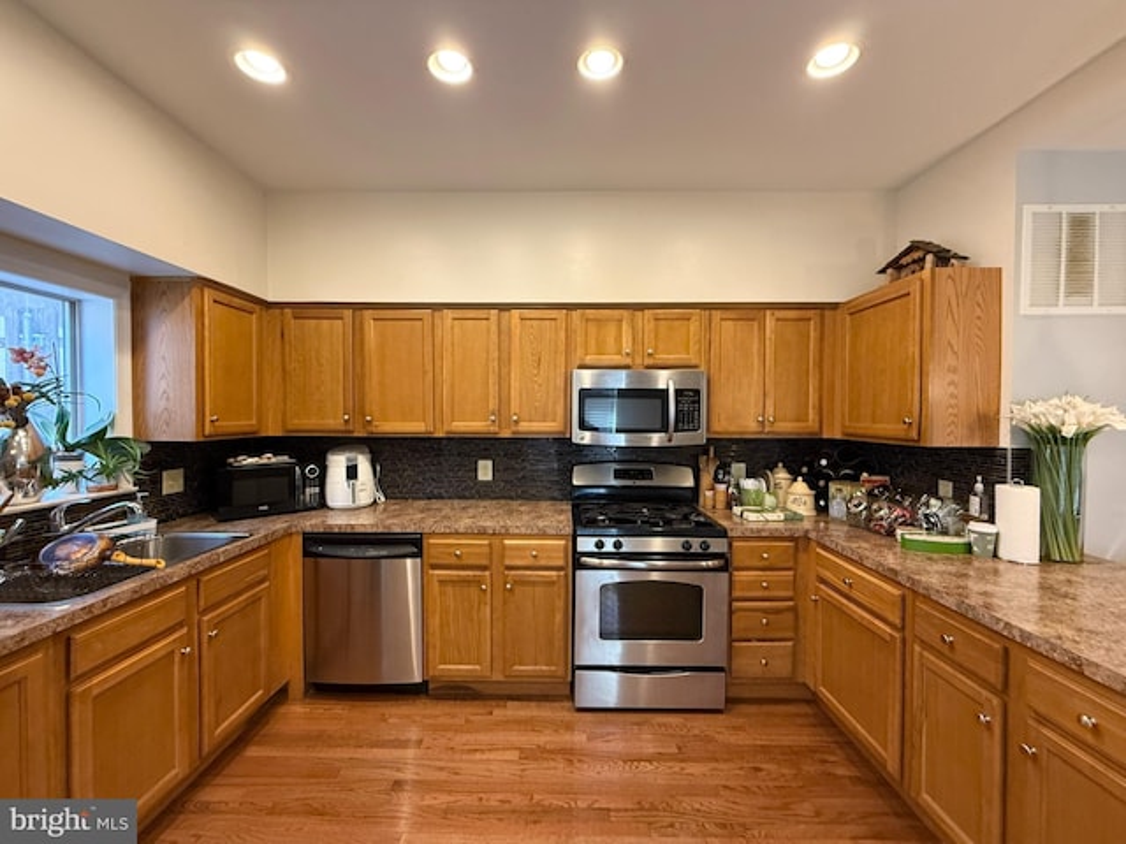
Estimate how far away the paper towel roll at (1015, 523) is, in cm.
193.6
